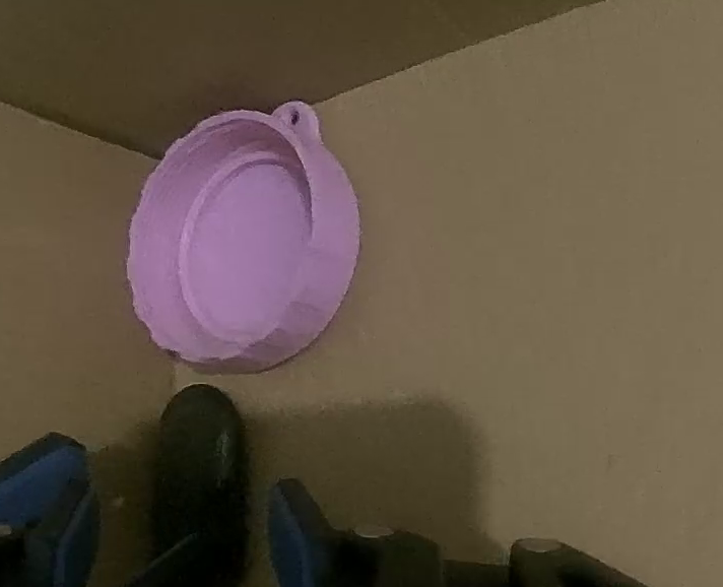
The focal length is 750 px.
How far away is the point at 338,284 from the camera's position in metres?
0.217

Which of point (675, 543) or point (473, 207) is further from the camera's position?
point (473, 207)

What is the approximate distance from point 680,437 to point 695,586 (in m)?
0.035

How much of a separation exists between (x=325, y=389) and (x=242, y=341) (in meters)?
0.028

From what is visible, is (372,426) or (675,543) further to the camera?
(372,426)

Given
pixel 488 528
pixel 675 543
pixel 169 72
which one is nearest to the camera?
pixel 675 543

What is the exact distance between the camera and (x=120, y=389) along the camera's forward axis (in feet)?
0.762

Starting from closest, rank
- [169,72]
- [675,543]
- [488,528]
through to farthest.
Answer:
[675,543]
[488,528]
[169,72]

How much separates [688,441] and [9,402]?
178 millimetres

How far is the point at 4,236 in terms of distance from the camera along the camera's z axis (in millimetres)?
205

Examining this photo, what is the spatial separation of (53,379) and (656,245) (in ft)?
0.558

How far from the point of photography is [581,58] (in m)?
0.196

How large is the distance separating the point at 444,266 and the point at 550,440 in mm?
55

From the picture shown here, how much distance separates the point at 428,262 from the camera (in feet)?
0.697

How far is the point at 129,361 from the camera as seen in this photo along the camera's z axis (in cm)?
23.7

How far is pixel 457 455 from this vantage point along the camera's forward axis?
0.646ft

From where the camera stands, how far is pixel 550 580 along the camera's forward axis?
3.36 inches

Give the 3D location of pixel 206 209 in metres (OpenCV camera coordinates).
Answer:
(-0.048, -0.027, 0.239)

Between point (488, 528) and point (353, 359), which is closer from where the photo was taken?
point (488, 528)

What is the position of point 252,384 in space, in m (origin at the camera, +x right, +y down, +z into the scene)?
(-0.034, 0.028, 0.235)

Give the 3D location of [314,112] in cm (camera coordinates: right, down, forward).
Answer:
(-1.4, -5.7, 23.6)

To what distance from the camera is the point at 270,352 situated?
0.718 ft

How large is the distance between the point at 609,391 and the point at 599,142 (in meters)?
0.062
